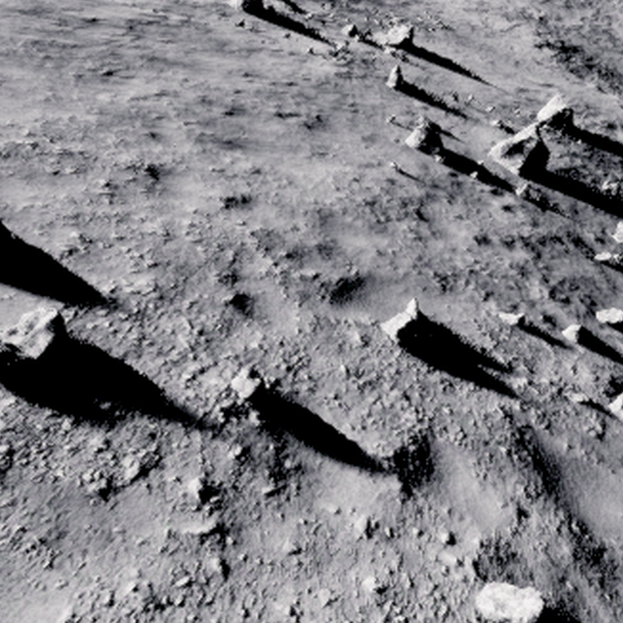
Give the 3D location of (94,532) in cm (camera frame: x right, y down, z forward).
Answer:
(-100, 100, 315)

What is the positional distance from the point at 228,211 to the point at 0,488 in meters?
4.34

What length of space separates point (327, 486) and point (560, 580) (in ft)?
4.93

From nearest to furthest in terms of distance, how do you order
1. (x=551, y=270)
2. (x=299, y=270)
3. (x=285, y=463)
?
(x=285, y=463) → (x=299, y=270) → (x=551, y=270)

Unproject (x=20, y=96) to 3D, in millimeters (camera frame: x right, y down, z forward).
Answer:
(-3800, -2847, 8047)

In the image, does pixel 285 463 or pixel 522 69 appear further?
pixel 522 69

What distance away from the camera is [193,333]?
15.7 ft

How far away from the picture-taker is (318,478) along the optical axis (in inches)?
154

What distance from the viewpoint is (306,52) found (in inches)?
706

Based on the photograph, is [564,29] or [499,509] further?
[564,29]

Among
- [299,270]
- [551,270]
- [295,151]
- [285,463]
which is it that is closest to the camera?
[285,463]

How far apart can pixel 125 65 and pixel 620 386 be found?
964cm

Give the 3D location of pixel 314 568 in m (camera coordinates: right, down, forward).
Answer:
(0.03, 1.28, 3.36)

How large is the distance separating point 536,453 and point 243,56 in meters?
13.2

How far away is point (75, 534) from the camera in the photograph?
3114mm

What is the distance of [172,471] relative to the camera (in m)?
3.61

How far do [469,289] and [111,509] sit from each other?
207 inches

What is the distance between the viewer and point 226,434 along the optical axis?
3978 mm

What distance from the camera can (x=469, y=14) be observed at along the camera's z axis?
41.5 metres

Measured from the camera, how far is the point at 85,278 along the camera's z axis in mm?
4955

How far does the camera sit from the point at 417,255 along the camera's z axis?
25.9 feet

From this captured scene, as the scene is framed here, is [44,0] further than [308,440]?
Yes

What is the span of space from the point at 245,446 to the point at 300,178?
5.70 meters
